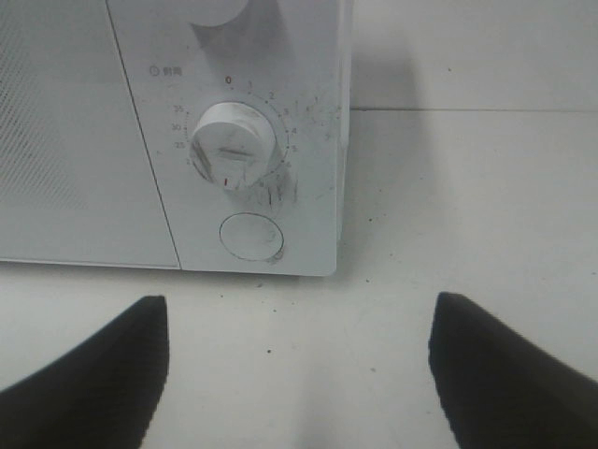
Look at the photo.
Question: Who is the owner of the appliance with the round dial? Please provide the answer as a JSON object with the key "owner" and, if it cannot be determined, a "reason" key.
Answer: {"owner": null, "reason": "The owner cannot be determined from the photo."}

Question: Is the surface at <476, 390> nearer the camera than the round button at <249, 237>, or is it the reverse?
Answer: The surface at <476, 390>

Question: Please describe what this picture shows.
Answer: The picture shows the lower part of a light-coloured appliance with a round numbered dial and a circular button beneath it, standing on a pale surface, with two gripper fingers visible at the lower edge.

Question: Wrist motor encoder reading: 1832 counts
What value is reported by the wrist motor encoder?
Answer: 1832 counts

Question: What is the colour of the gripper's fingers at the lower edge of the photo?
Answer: The gripper's fingers are black.

